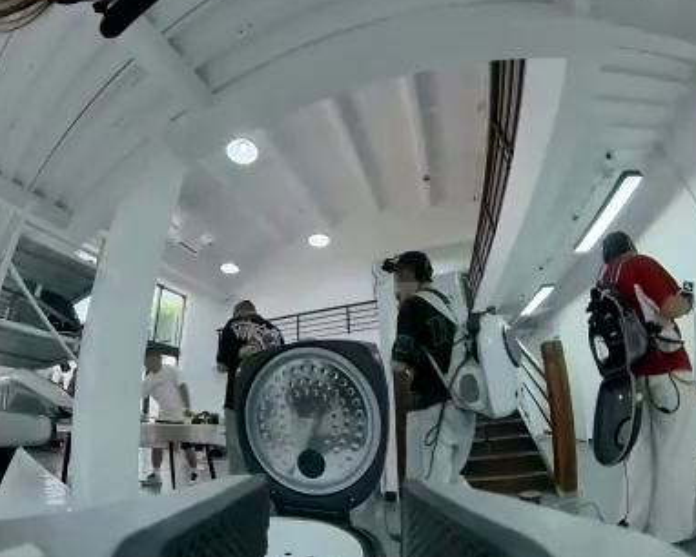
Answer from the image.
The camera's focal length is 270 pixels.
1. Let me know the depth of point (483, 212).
156.5 in.
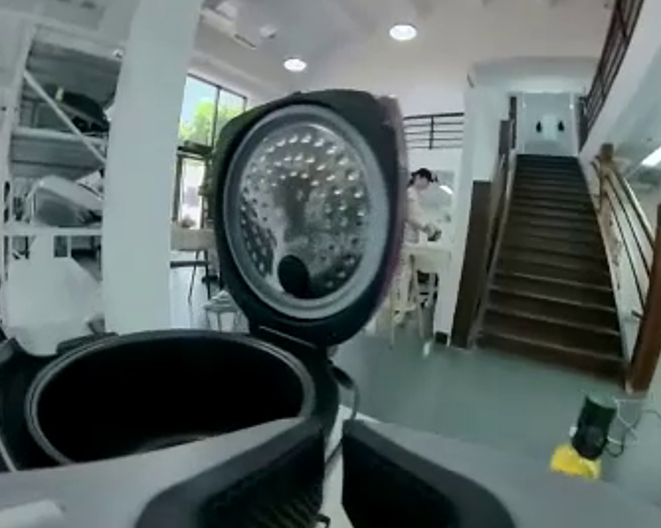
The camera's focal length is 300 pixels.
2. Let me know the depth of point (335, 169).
11.3 in.
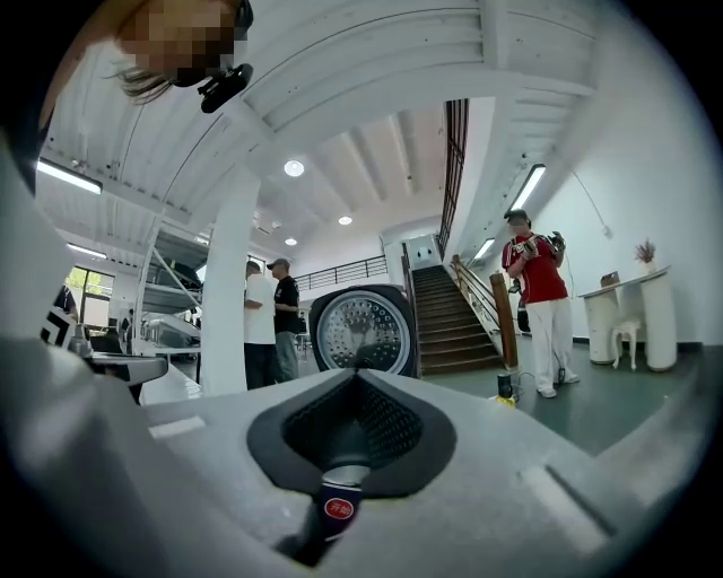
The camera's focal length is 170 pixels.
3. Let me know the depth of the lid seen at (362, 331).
15.7 in.
